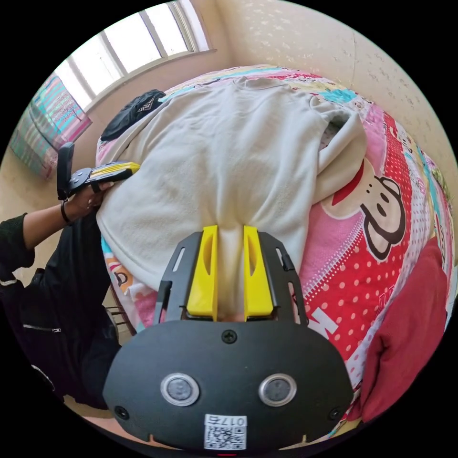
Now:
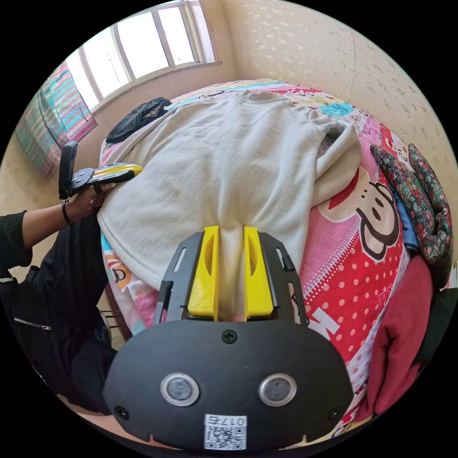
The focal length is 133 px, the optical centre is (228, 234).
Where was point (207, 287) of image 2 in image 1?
moved
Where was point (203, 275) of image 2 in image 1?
moved
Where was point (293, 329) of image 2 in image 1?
on the gripper
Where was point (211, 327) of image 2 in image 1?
on the gripper
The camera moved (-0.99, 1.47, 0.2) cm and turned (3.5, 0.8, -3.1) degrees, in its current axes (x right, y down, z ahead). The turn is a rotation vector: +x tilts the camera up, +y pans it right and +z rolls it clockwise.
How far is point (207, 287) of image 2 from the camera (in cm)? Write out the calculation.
In image 1: it moved, so can't triangulate
Depth by eye ≈ 7.0 cm
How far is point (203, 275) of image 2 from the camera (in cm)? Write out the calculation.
In image 1: it moved, so can't triangulate
Depth by eye ≈ 7.7 cm
